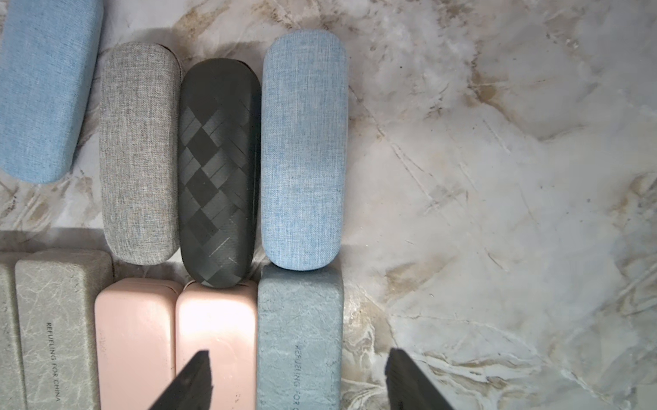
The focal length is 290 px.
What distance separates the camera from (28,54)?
0.196 metres

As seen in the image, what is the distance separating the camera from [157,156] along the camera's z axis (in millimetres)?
201

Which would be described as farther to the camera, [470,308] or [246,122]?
[470,308]

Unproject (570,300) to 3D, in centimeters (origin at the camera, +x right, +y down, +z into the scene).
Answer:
(18.4, 6.8, 24.4)

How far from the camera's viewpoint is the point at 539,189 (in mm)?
234

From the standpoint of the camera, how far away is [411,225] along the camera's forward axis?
0.239 meters

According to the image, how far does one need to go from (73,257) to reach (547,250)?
1.247 ft

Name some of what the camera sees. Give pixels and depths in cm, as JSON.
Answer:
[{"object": "blue-grey box case", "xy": [298, 368], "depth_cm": 22.0}]

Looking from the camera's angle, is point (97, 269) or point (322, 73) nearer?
point (322, 73)

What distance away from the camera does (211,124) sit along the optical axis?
0.639 feet

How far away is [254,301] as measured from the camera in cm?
22.2

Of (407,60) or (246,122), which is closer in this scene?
(246,122)

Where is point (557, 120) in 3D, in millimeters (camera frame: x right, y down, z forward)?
(165, -57, 228)

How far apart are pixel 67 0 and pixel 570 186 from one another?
39.0 cm

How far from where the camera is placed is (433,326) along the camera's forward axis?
24.9cm

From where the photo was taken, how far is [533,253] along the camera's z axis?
0.240m

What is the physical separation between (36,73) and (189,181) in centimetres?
14.2

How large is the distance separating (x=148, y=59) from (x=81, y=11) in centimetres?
5.9
